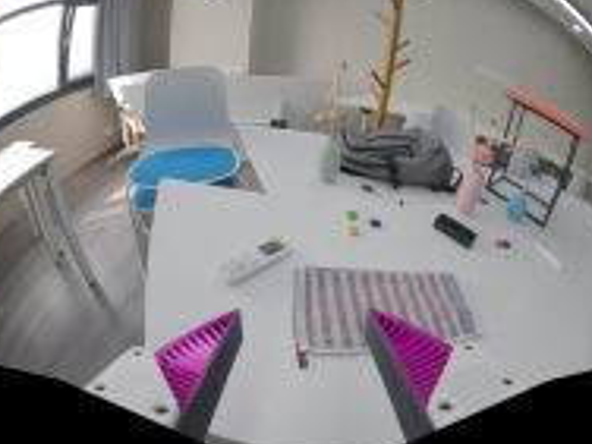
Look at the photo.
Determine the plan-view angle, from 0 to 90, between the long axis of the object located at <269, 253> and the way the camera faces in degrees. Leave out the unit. 38
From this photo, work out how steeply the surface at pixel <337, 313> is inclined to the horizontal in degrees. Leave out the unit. 2
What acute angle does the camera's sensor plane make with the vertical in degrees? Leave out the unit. 35
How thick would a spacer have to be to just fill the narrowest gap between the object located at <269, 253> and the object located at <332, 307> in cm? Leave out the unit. 4
